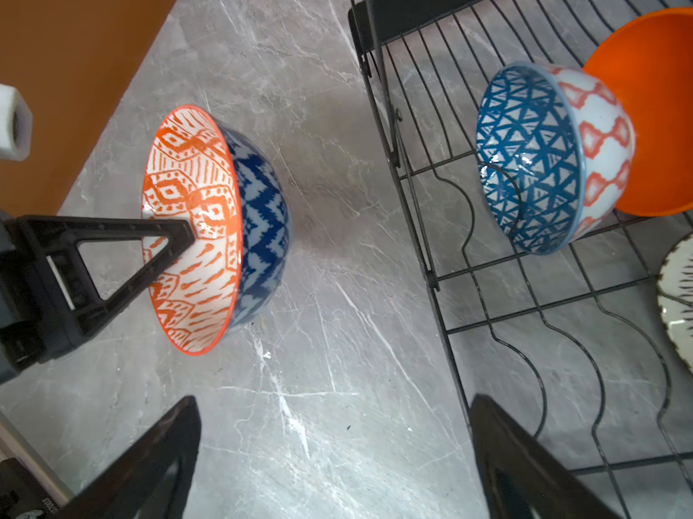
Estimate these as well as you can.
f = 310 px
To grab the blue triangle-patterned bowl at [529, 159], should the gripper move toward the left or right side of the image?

Right.

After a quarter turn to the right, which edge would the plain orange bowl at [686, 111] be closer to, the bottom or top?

Bottom.

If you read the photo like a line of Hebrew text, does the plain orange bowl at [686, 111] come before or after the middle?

Before.

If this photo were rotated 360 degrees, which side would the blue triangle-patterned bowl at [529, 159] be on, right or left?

Right.

